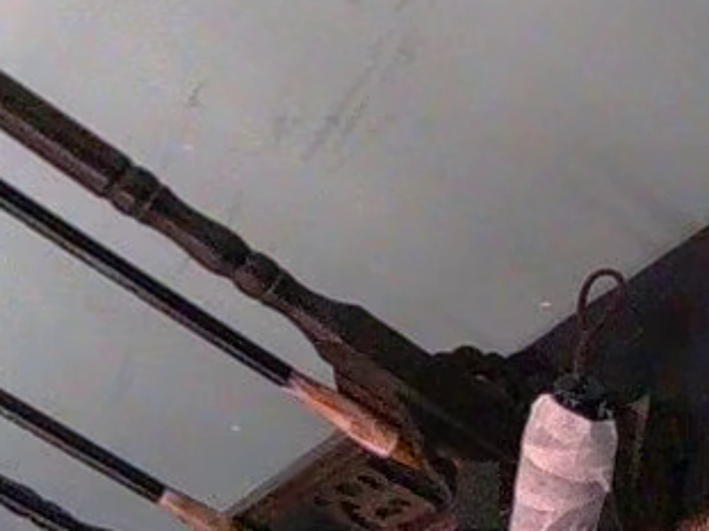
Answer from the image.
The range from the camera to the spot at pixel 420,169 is 435 millimeters.
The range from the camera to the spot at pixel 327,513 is 350 millimeters.
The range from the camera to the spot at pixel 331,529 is 385 millimeters.
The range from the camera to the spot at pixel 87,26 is 440 millimeters.
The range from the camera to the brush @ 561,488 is 132 millimeters.
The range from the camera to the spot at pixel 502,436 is 274 millimeters.
